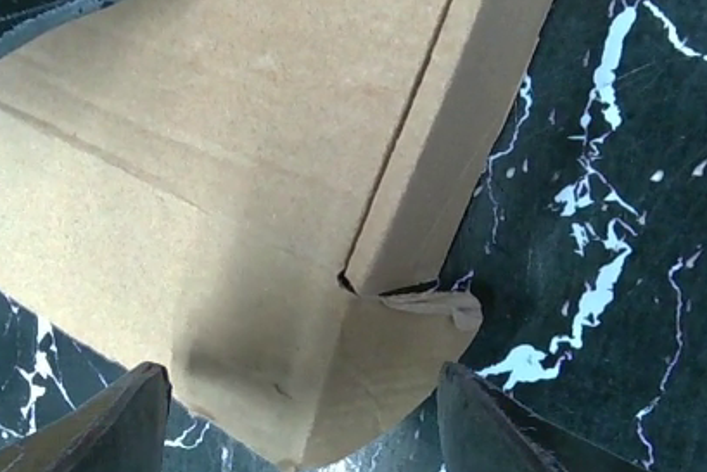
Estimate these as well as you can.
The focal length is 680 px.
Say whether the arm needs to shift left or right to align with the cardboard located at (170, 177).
left
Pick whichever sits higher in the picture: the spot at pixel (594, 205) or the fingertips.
the spot at pixel (594, 205)
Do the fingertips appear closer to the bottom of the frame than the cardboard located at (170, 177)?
yes
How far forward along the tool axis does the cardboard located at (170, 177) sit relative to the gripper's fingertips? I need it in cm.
3.0 cm
